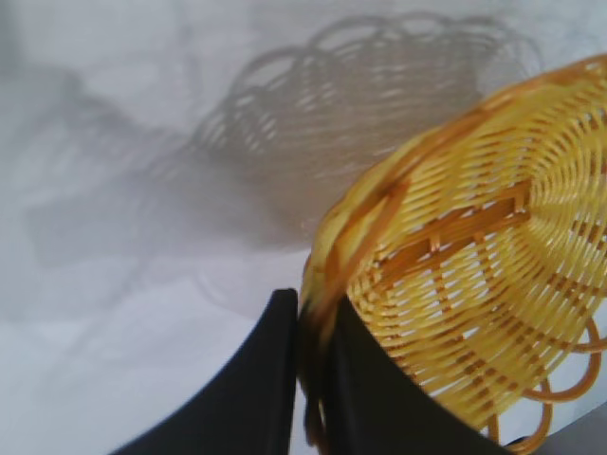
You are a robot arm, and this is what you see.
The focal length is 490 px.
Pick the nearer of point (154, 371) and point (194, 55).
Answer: point (194, 55)
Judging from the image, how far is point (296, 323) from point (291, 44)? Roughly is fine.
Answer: approx. 11cm
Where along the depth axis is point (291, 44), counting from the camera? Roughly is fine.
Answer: approx. 17cm
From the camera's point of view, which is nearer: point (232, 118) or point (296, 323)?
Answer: point (296, 323)
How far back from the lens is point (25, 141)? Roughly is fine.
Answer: approx. 14cm
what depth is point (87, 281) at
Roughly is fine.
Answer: approx. 17cm
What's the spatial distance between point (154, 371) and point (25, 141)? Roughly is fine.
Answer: approx. 10cm
